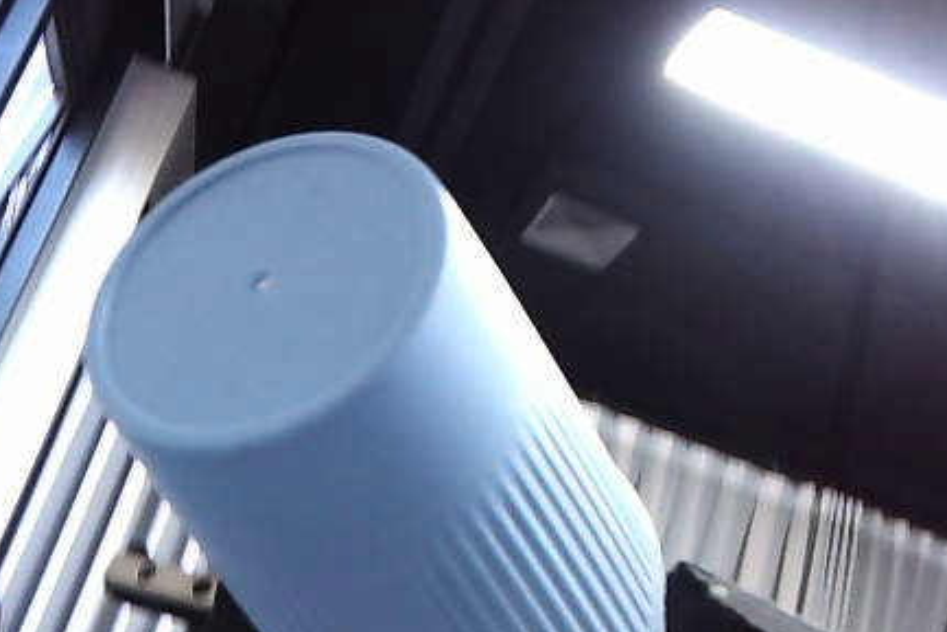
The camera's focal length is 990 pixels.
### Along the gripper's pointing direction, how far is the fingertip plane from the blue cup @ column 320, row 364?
0.041 m

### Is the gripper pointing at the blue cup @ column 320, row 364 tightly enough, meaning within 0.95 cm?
no

